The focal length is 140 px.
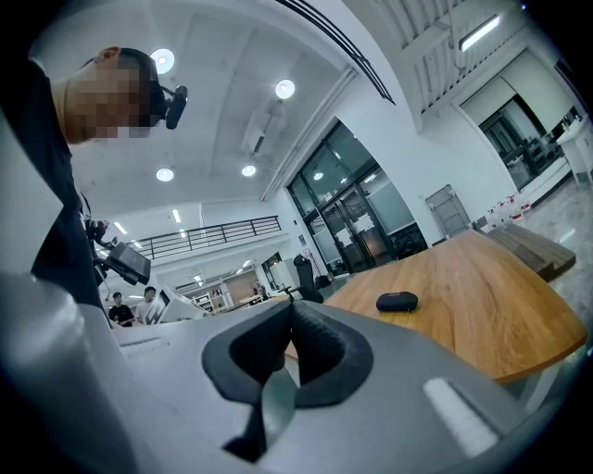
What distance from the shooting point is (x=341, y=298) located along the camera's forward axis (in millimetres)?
796

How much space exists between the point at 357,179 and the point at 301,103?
2814 mm

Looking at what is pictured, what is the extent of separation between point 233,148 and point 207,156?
0.962 metres

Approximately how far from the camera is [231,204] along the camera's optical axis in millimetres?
5668

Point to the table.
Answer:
[491, 315]

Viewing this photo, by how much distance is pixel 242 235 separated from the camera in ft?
17.100

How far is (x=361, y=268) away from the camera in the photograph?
13.060 feet

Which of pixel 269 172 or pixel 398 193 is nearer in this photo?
pixel 398 193

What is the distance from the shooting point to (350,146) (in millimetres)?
3455

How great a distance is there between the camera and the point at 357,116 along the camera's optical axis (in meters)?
2.708

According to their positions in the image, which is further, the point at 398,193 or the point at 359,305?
the point at 398,193

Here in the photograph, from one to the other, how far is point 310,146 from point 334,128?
924mm

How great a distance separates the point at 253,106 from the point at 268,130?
0.886 metres

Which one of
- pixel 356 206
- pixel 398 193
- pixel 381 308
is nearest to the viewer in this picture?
pixel 381 308

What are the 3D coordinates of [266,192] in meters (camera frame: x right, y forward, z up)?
(-1.190, 5.804, 1.756)

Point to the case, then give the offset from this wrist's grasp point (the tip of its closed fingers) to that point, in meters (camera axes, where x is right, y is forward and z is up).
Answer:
(397, 301), offset (0.339, 0.261, -0.168)

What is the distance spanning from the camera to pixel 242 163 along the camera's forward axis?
4978 millimetres

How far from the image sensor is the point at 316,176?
15.345 feet

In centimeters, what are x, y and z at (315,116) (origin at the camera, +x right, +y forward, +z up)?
(60.1, 326.7, 331.0)
